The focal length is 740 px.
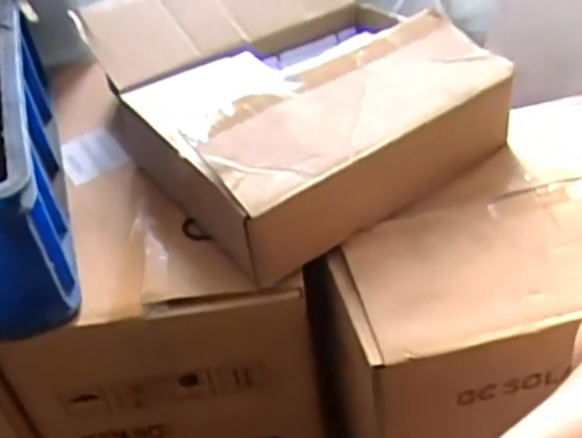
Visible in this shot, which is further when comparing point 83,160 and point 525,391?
point 83,160

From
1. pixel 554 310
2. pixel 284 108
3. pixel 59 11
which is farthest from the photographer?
pixel 59 11

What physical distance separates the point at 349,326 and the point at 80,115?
46.2cm

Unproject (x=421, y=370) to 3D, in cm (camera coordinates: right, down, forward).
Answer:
(9.9, 11.5, 56.6)

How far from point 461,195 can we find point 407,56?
0.430 ft

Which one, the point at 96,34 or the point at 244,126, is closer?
the point at 244,126

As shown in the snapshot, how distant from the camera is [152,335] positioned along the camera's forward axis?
0.619 m

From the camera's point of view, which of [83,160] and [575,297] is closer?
[575,297]

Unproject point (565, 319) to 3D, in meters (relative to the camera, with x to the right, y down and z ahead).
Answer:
(0.204, 0.075, 0.554)

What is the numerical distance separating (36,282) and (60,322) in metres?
0.045

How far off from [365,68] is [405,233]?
0.492ft

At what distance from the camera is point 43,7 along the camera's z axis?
0.856 m

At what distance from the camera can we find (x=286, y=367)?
675 mm

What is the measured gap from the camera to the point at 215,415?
27.69 inches

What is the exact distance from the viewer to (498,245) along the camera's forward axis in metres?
0.628

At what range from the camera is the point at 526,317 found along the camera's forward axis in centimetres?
56.0

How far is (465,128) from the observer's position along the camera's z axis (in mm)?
650

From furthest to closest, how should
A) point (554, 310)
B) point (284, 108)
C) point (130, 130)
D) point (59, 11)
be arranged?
point (59, 11) > point (130, 130) > point (284, 108) > point (554, 310)

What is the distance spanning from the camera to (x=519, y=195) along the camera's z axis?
646 mm

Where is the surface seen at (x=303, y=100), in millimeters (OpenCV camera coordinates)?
(11, -100, 627)

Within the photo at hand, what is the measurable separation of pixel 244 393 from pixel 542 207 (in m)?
0.314

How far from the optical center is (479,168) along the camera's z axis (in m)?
0.670

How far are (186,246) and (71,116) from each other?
331 millimetres
